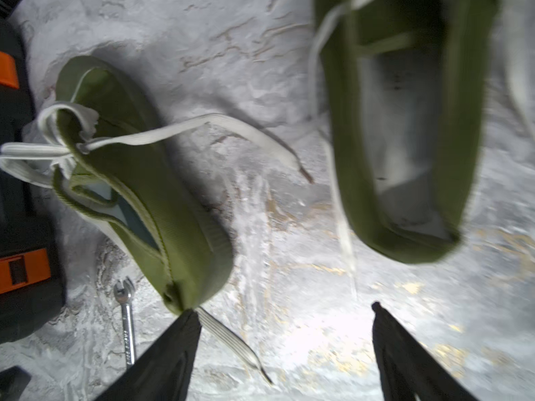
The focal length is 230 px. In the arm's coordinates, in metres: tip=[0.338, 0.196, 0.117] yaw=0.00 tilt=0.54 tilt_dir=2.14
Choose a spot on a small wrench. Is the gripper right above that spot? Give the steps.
Small wrench: pixel (124, 287)
Going straight down, the gripper lands at: (326, 253)
Gap right in the image ~ -0.235 m
Gap up in the image ~ -0.058 m
Image right, in the arm's axes = (cos(yaw), sin(yaw)) = (cos(0.00), sin(0.00)) = (1.000, 0.000)
Image up, in the arm's axes = (-sin(yaw), cos(yaw)) = (0.000, 1.000)
Move = gap right * image right + gap up * image up = -0.235 * (1.000, 0.000) + (-0.058) * (0.000, 1.000) = (-0.235, -0.058) m
Target = tip + move = (0.338, 0.196) + (-0.235, -0.058) = (0.103, 0.138) m
Distance to move = sqrt((-0.235)**2 + (-0.058)**2) = 0.242 m
Lined up (within 0.02 m)? 0.242 >= 0.02, so no
